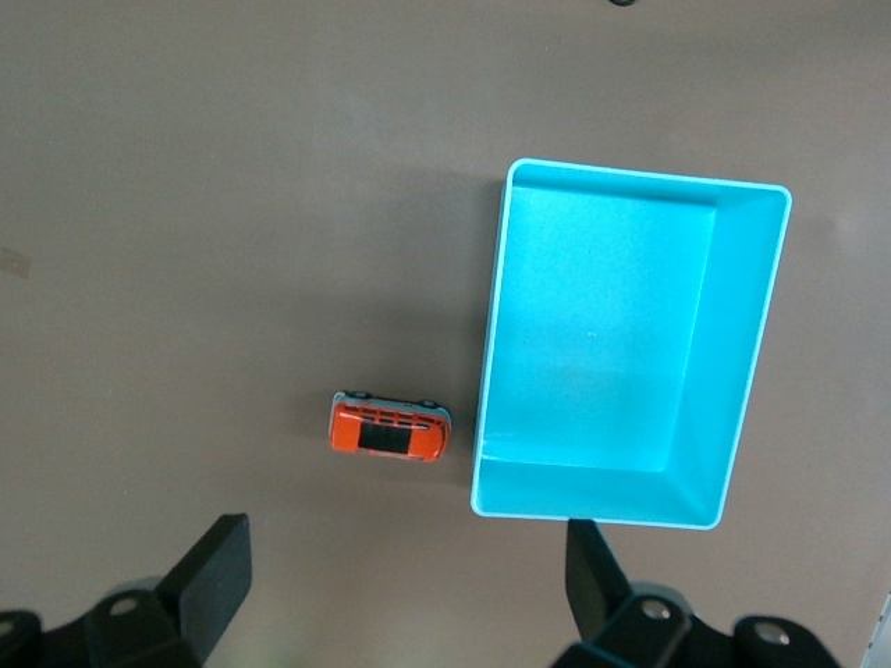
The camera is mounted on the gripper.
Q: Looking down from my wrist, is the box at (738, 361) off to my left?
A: no
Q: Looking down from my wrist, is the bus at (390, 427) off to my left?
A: yes
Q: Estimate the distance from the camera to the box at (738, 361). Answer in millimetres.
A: 485
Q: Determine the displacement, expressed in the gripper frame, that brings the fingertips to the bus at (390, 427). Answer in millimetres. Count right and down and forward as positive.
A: [-43, 71, 357]
